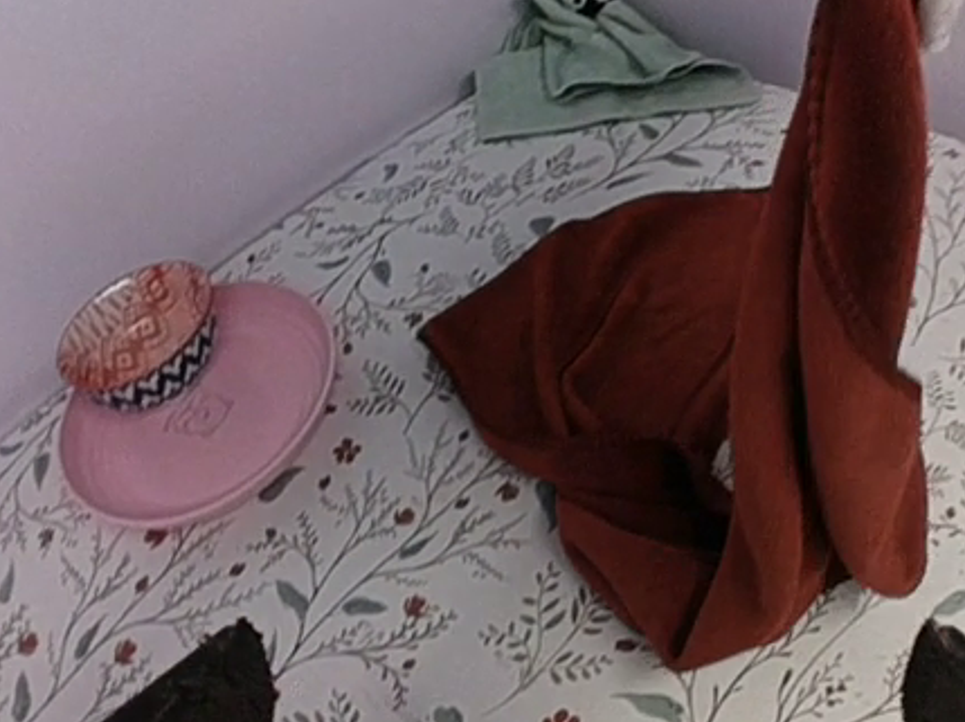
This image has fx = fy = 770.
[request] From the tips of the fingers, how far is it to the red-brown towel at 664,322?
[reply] 37.3 cm
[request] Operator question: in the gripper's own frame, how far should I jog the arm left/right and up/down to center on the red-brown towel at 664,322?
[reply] right by 4.7 cm and down by 12.9 cm
